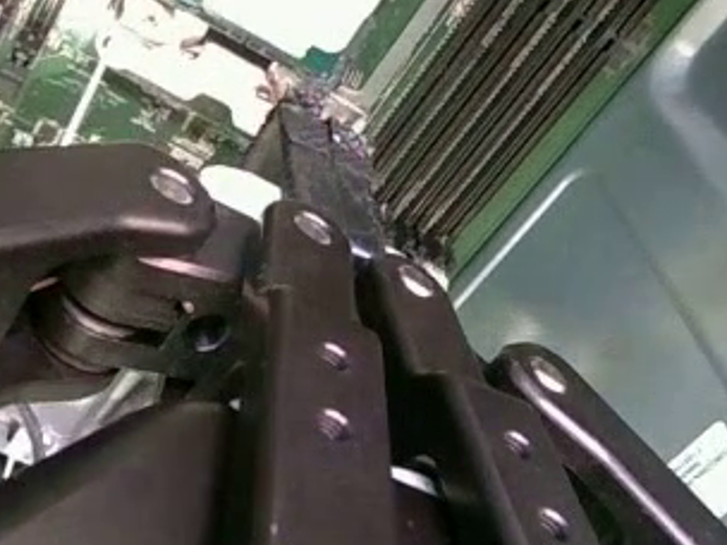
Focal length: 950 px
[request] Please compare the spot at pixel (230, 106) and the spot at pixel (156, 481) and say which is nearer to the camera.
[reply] The spot at pixel (156, 481), by the look of it.
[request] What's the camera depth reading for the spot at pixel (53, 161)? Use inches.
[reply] The depth is 4.0 in.
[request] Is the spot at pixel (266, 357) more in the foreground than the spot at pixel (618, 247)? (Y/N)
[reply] Y.
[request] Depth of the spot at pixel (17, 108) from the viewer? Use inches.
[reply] 9.5 in or so.
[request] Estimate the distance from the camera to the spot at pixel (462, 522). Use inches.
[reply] Depth: 3.5 in.
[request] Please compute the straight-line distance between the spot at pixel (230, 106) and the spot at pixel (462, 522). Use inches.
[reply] 6.5 in or so.
